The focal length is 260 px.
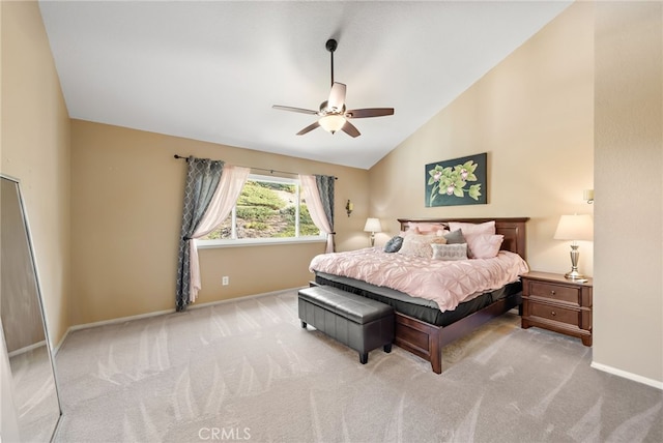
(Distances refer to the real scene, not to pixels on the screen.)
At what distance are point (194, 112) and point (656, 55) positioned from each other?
14.3 ft

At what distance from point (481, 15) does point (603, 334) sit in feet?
10.7

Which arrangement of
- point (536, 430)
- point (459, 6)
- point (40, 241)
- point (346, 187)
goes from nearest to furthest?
point (536, 430) → point (40, 241) → point (459, 6) → point (346, 187)

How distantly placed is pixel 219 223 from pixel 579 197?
470 centimetres

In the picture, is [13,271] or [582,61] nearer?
[13,271]

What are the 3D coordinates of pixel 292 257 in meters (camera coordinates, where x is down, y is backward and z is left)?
(0.65, -4.81, 0.71)

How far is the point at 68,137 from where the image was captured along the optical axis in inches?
119

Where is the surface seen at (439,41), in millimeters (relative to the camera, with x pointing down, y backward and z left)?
(-2052, -3012, -1236)

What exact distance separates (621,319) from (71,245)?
5.48m

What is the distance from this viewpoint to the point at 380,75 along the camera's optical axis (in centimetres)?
330

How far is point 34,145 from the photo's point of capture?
204 cm

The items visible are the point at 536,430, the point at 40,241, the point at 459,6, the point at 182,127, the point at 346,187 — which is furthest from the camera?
the point at 346,187

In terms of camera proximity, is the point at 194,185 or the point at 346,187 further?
the point at 346,187

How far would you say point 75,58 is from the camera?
2455 millimetres

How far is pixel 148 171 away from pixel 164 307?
186 centimetres

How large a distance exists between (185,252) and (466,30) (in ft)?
14.5

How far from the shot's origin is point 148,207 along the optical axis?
3.52 m

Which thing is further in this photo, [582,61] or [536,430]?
[582,61]

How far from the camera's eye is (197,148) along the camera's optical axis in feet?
12.7

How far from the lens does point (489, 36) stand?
3143 millimetres

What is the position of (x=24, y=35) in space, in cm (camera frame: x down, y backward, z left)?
(-128, -182, 212)

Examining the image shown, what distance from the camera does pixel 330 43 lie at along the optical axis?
2.69 metres

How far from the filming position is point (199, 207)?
3797mm
